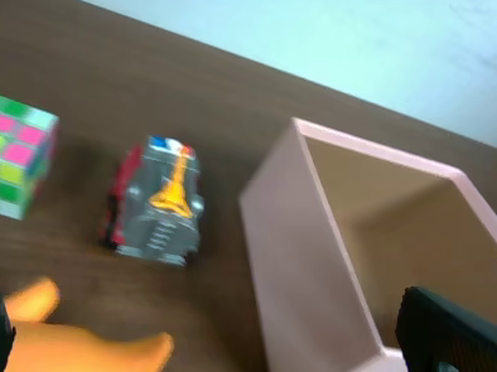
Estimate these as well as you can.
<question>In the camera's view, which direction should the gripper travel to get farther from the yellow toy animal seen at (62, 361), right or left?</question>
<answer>right</answer>
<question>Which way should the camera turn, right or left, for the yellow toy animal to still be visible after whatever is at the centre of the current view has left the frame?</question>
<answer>left</answer>
